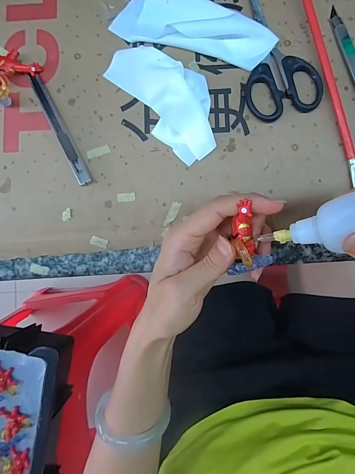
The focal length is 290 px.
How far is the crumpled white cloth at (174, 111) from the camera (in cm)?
25.9
